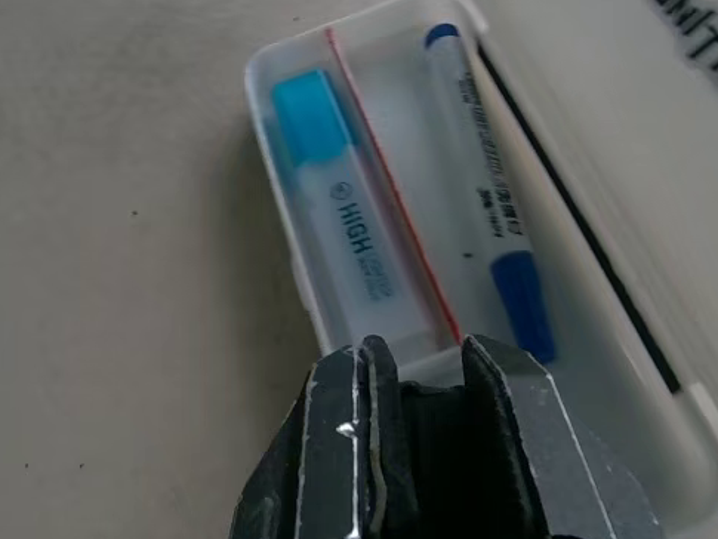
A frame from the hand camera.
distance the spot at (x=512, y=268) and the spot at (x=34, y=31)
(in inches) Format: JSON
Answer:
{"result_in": 9.5}
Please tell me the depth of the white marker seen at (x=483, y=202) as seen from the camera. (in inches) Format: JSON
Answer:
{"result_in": 7.1}
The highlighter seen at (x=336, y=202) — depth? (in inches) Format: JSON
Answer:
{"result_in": 7.3}
